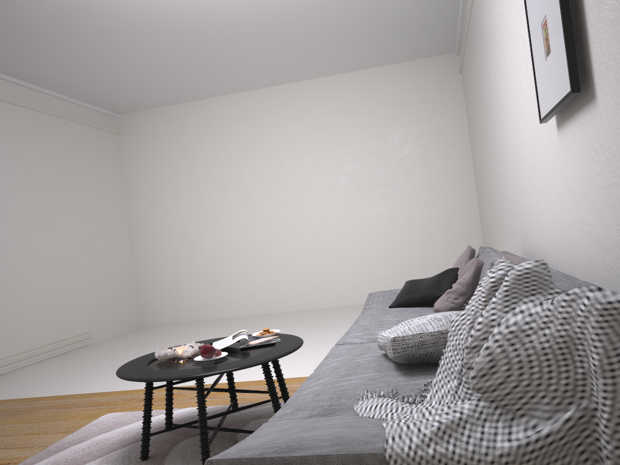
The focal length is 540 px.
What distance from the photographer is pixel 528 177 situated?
321 cm

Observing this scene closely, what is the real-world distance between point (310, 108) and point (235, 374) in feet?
14.5

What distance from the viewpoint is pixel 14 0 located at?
4375 mm

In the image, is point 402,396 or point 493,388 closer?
point 493,388

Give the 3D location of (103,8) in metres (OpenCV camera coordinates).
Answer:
(-2.00, -1.97, 4.70)

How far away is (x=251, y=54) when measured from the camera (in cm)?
628

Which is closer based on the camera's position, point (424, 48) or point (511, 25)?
point (511, 25)

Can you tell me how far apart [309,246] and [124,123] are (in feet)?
11.2

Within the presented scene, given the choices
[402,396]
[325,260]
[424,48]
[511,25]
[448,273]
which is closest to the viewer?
[402,396]

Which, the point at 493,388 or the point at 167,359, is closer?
the point at 493,388

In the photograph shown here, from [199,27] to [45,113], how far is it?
2.56m

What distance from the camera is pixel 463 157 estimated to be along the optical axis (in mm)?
7156

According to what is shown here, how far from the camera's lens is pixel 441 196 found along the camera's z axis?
23.7 ft

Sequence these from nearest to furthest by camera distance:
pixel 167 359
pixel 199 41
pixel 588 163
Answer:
pixel 588 163, pixel 167 359, pixel 199 41

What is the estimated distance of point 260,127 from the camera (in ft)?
25.2

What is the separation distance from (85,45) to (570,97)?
199 inches

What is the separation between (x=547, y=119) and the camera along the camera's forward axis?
2.30 metres

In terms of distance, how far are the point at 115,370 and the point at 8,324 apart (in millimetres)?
1553

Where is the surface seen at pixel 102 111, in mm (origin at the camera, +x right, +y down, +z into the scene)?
(-3282, -1744, 7670)

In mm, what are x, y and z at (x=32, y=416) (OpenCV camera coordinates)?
(-2043, 1254, 3674)

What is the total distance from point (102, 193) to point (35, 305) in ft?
6.61

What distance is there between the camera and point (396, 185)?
7331 mm

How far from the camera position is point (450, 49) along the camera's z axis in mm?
6998
